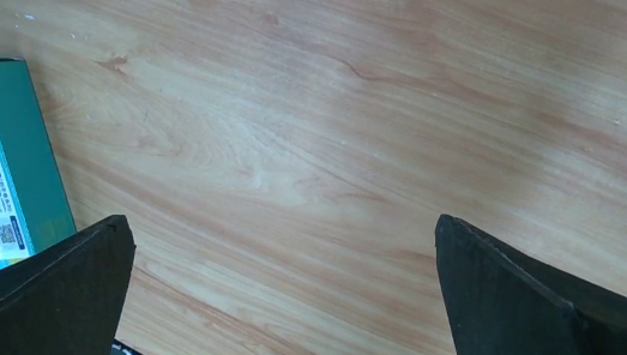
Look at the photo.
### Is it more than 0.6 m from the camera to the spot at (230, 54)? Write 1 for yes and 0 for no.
0

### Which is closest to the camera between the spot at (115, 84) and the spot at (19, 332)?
the spot at (19, 332)

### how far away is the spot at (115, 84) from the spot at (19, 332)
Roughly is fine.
around 0.27 m

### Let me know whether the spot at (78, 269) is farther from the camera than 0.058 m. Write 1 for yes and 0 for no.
1

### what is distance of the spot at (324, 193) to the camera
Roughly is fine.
around 0.30 m

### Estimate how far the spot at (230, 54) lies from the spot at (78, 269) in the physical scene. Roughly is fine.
around 0.21 m

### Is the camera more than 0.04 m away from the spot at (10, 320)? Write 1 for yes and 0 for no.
1

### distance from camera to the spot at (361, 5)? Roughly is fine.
around 0.27 m

